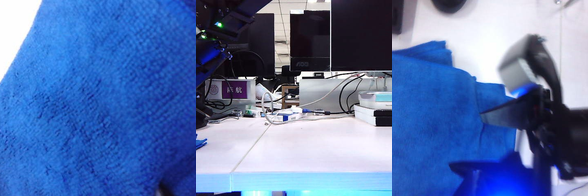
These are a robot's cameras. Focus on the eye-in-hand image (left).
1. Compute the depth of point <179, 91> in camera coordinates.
3.6in
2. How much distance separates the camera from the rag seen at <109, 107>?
4.2in
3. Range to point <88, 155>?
4.4in
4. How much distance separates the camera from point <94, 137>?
4.4in
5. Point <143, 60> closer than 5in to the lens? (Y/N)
Y
